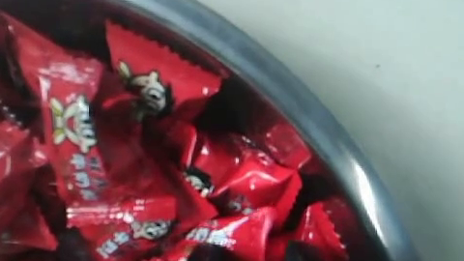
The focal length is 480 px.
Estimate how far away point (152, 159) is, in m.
0.12
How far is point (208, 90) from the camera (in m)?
0.12
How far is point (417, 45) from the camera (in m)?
0.14
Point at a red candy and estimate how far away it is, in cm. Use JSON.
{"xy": [170, 85], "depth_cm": 11.6}
